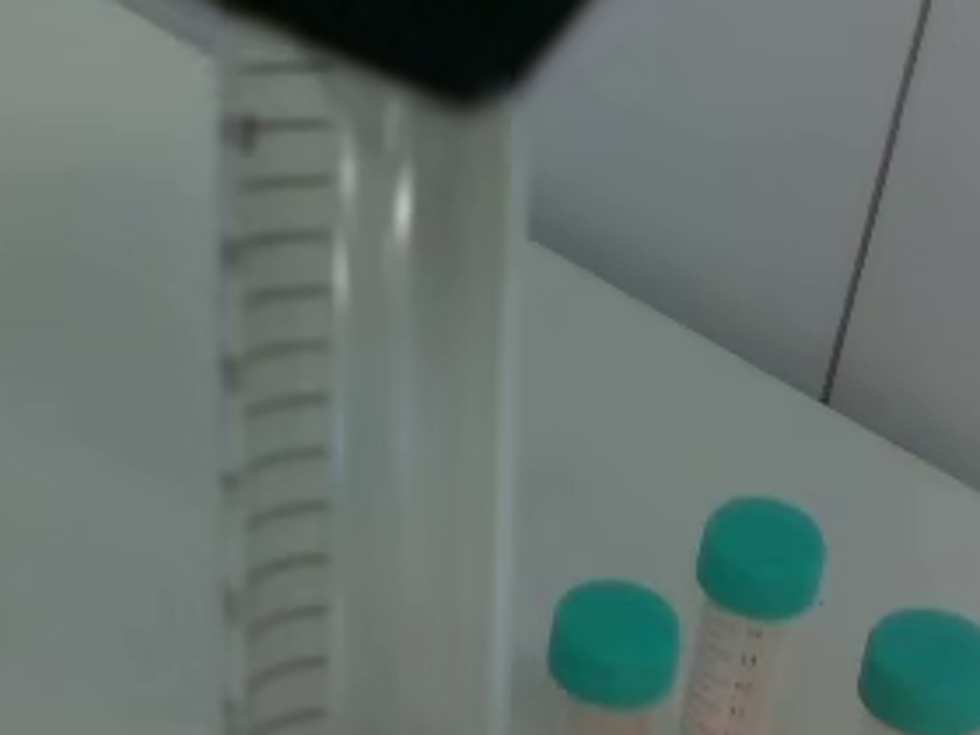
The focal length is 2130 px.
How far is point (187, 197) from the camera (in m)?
0.65
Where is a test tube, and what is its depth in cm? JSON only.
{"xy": [617, 642], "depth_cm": 35.8}
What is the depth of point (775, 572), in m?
0.36
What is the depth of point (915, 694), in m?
0.33
